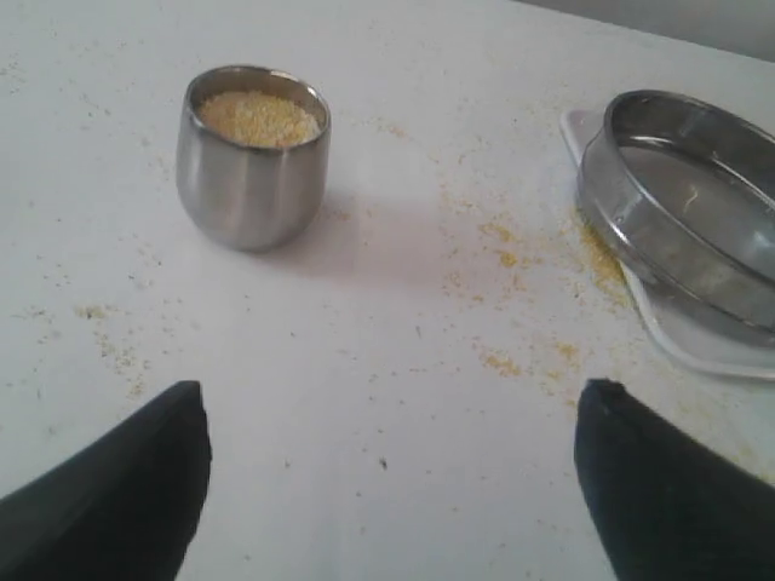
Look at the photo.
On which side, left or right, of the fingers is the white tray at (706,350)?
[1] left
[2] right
2
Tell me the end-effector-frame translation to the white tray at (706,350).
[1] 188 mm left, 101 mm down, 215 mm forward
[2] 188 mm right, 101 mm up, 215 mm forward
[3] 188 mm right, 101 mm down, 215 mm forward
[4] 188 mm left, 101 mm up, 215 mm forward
3
